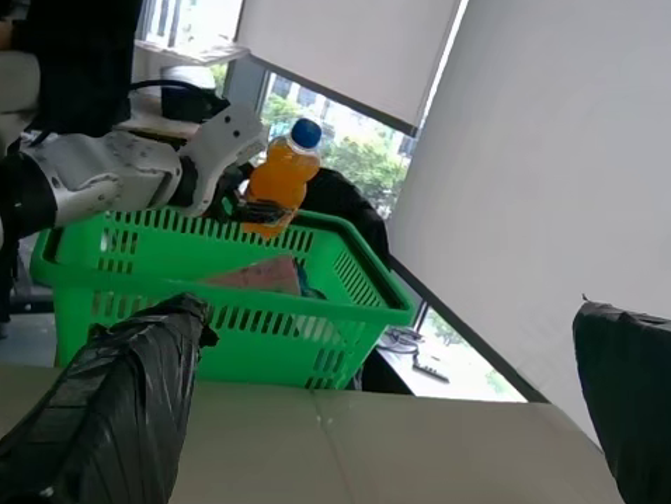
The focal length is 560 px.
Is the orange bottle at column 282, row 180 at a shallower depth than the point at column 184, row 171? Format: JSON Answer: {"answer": false}
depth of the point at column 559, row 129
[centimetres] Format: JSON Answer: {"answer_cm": 89.6}
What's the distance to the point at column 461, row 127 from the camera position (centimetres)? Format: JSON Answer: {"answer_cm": 107.9}
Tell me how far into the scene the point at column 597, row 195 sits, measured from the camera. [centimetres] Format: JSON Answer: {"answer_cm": 84.0}
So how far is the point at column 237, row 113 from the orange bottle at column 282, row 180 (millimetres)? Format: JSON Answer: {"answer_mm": 81}
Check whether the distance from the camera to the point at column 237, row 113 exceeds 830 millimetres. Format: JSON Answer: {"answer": false}
